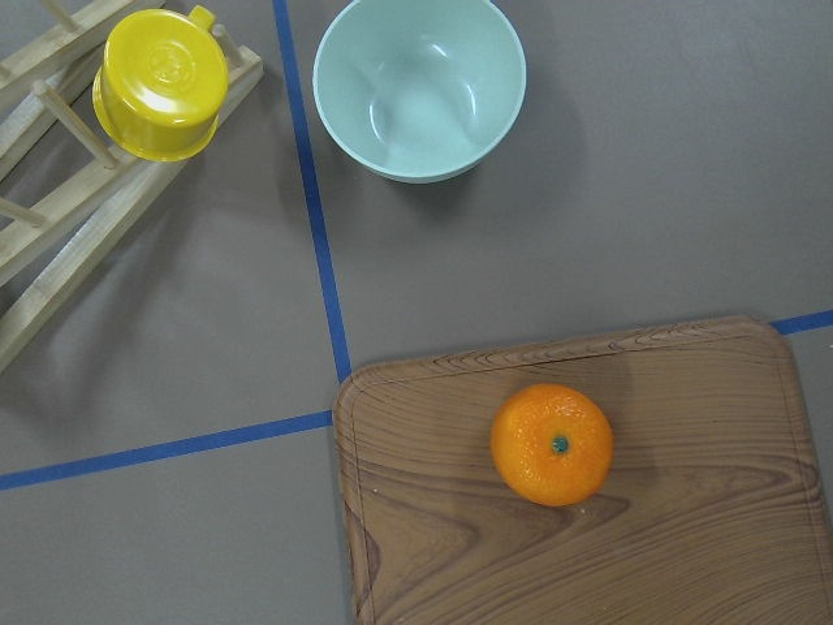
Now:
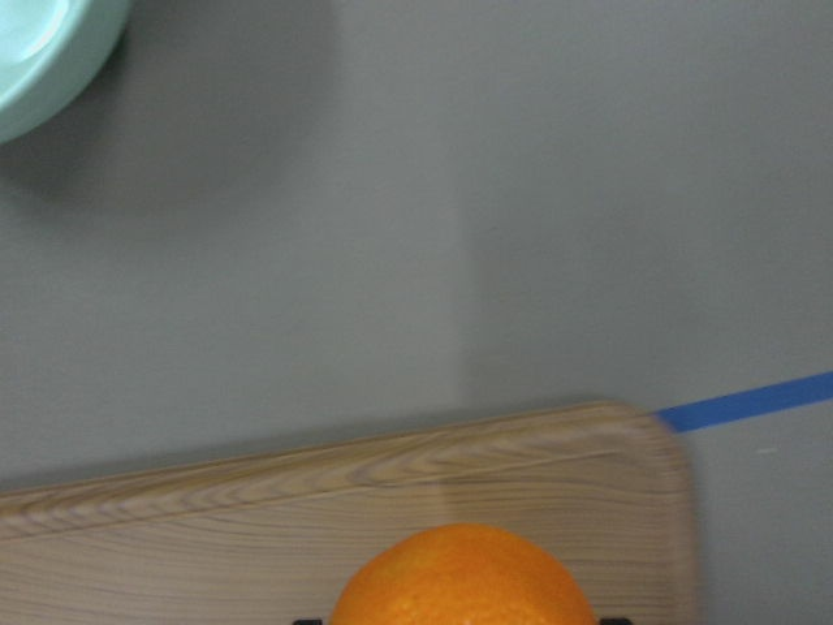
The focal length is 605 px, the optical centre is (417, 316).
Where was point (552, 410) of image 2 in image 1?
[712, 318]
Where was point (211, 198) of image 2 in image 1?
[530, 211]
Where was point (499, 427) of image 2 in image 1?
[685, 324]
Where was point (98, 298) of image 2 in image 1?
[471, 259]
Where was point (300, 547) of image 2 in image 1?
[584, 381]
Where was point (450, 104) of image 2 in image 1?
[650, 167]
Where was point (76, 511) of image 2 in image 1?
[464, 362]
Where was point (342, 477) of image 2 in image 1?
[605, 346]
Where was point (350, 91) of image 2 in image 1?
[600, 161]
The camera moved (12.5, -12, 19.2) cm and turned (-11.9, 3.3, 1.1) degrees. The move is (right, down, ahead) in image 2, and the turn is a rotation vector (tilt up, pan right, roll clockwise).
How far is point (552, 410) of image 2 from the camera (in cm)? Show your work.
In image 1: (712, 318)
Lens distortion: small
Corrected for the turn = (712, 318) rotated by (11.9, -3.3, -1.1) degrees = (675, 187)
Disparity in y = 187 - 410 = -223 px
Pixels from centre = 187 - 316 = -129 px
Depth = (focal length × move down - pixels from centre × move ahead) / disparity = (605 × (-12) - (-129) × 19.2) / (-223) = (-7260 - (-2476.8)) / (-223) = -4783.2 / (-223) = 21.4 cm
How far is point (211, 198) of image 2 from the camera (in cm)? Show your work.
In image 1: (530, 211)
Lens distortion: small
Corrected for the turn = (530, 211) rotated by (11.9, -3.3, -1.1) degrees = (497, 74)
Disparity in x = 497 - 211 = 286 px
Pixels from centre = 497 - 417 = 80 px
Depth = (focal length × move right - pixels from centre × move ahead) / disparity = (605 × 12.5 - 80 × 19.2) / 286 = (7562.5 - 1536) / 286 = 6026.5 / 286 = 21.1 cm
